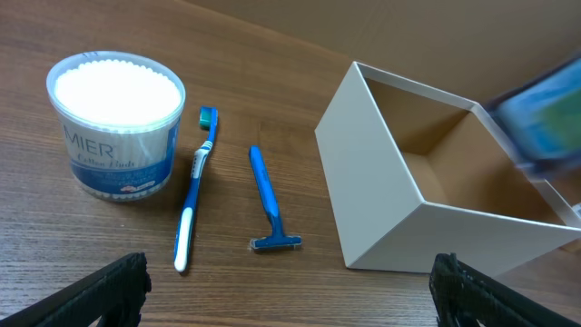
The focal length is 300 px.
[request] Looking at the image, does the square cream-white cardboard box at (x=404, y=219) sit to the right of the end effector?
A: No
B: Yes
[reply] B
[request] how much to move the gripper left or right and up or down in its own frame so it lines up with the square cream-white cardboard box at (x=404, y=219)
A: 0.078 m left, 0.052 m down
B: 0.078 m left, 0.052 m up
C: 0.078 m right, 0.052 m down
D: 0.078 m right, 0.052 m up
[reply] C
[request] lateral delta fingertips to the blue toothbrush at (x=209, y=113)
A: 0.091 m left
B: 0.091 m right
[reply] A
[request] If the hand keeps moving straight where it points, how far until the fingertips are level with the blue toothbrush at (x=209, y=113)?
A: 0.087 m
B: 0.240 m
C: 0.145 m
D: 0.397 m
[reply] B
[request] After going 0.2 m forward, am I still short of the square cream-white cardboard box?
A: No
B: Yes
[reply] A
